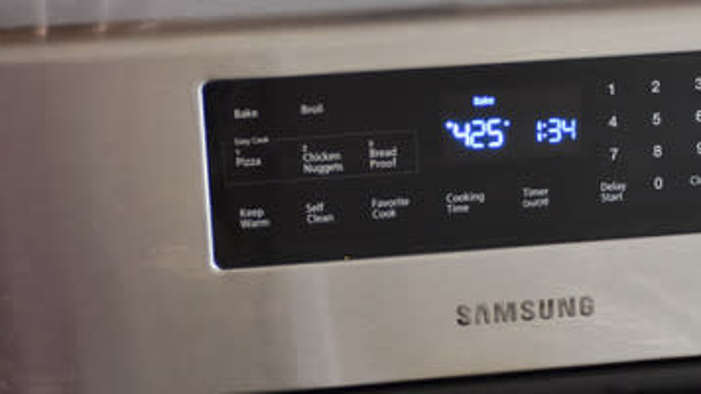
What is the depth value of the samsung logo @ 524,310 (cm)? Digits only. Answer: 118.7
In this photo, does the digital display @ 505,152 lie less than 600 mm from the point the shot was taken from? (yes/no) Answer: No.
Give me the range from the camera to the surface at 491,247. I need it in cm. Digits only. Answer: 117.6
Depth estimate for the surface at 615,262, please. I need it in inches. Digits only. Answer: 46.7
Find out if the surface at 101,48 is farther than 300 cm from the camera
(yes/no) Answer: No.
